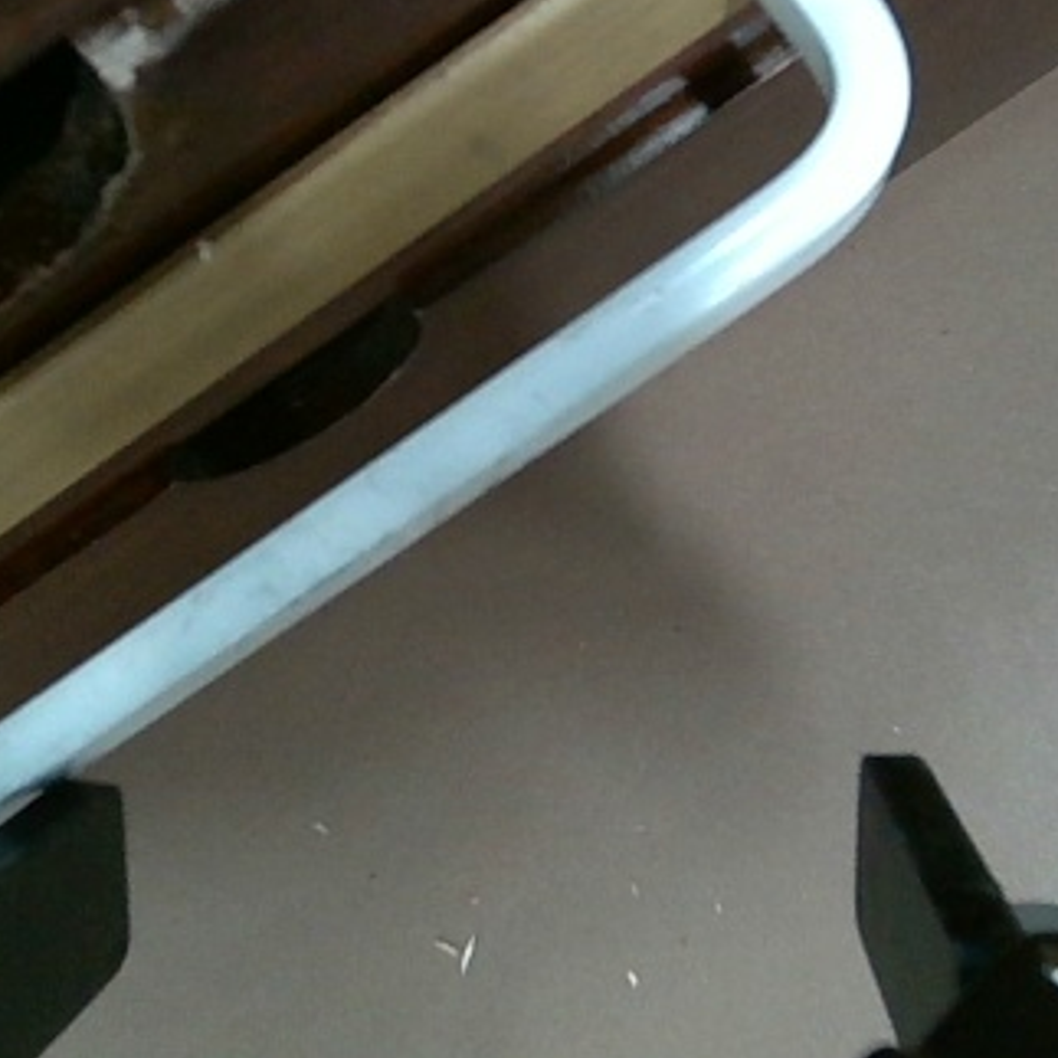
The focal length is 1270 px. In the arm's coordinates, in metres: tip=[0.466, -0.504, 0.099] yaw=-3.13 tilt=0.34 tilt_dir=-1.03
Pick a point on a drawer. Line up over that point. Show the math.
Drawer: pixel (211, 365)
Spot straight below the gripper: (605, 735)
Offset right in the image ≈ -0.022 m
Offset up in the image ≈ 0.054 m
Image right, in the arm's axes = (cos(yaw), sin(yaw)) = (cos(-3.13), sin(-3.13)) = (-1.000, -0.012)
Image up, in the arm's axes = (-sin(yaw), cos(yaw)) = (0.012, -1.000)
Move = offset right · image right + offset up · image up = -0.022 · (-1.000, -0.012) + 0.054 · (0.012, -1.000) = (0.023, -0.054) m
Goal = tip + move = (0.466, -0.504) + (0.023, -0.054) = (0.489, -0.558) m
Distance to move = √(0.023² + (-0.054)²) = 0.059 m
Lined up before moving (within 0.02 m)? 0.059 ≥ 0.02, so no
